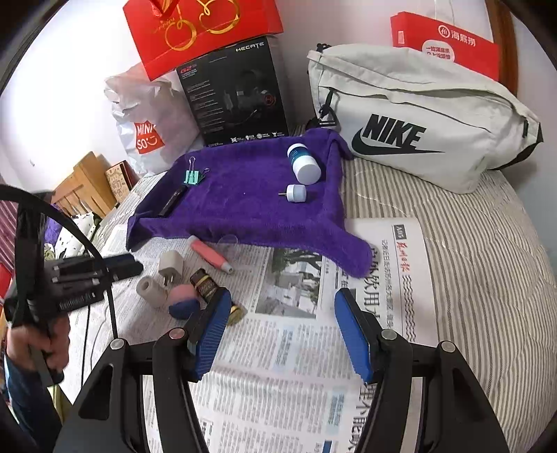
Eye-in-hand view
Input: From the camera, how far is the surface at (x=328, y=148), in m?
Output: Approx. 0.315 m
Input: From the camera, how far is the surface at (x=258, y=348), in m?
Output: Approx. 0.175 m
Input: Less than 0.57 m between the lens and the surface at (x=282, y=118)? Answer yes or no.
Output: Yes
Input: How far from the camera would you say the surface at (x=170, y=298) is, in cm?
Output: Approx. 21.0 cm
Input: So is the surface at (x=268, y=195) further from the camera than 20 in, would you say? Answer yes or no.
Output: No
